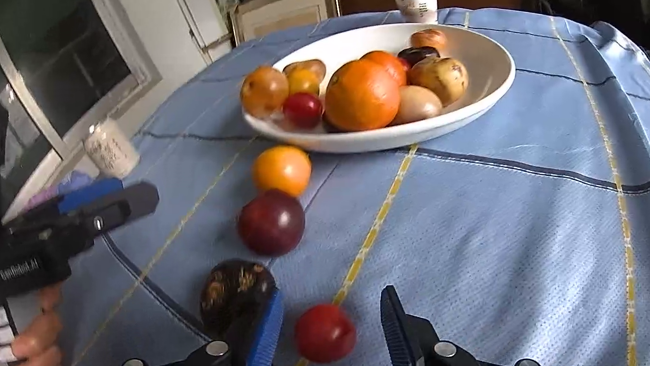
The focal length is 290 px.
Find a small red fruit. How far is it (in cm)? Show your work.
Location: (325, 332)
Opposite edges: (295, 344), (353, 323)
Size in pixels = √((353 − 295)² + (344 − 323)²) = 62 px
True size ≈ 2.7 cm
Depth = focal length × true size / size in pixels = 290 × 2.7 / 62 = 12.6 cm
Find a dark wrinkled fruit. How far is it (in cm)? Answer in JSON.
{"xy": [235, 295], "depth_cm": 14.0}
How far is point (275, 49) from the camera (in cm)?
50.3
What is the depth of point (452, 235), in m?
0.149
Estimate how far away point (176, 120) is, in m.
0.403
